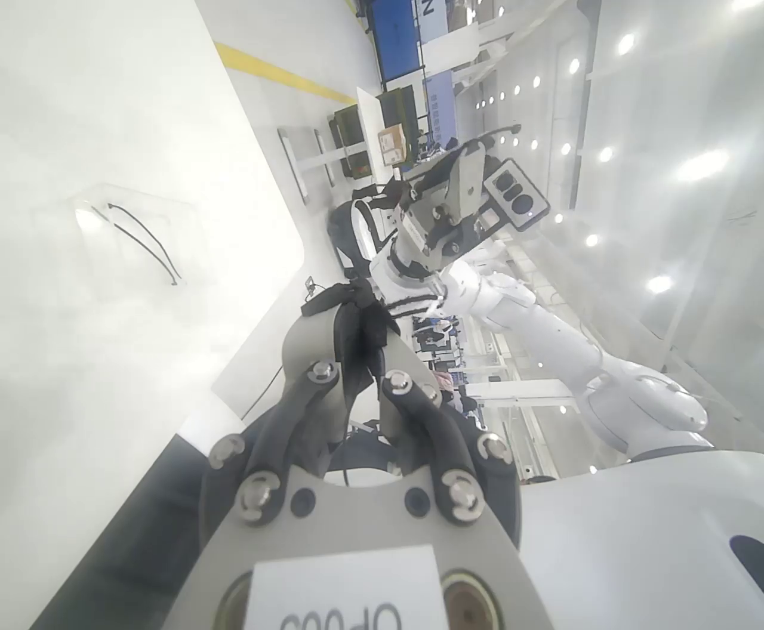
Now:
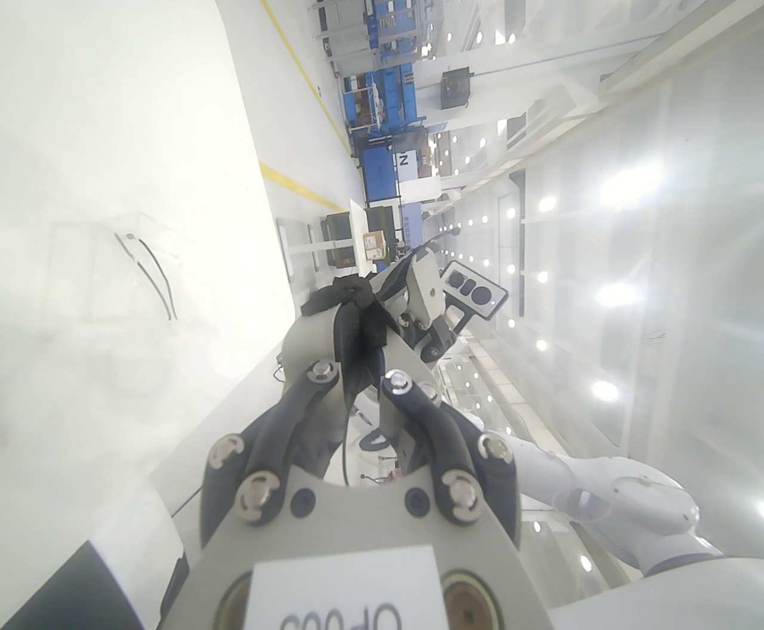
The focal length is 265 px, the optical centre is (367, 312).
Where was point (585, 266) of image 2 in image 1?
[667, 131]
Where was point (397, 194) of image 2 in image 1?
[420, 64]
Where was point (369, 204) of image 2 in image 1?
[385, 85]
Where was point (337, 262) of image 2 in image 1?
[354, 171]
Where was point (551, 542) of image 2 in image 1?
[575, 421]
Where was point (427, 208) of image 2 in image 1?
[460, 77]
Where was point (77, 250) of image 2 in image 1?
[62, 232]
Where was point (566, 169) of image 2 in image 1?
out of view
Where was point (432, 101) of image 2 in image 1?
out of view
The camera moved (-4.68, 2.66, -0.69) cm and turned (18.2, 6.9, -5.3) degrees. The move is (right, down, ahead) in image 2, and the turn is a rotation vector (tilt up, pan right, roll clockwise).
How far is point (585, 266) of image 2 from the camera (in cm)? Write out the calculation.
Same point in image 1: (667, 131)
Lens distortion: small
Without the rotation = (667, 131) rotated by (-18.2, -6.9, 5.3) degrees = (582, 267)
Shift in x = 582 − 585 = -3 px, too small to triangulate
Estimated depth ≈ 426.0 cm
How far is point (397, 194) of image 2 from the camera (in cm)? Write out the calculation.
Same point in image 1: (420, 64)
Lens distortion: small
Without the rotation = (420, 64) rotated by (-18.2, -6.9, 5.3) degrees = (395, 195)
Shift in x = 395 − 397 = -2 px, too small to triangulate
Estimated depth ≈ 578.8 cm
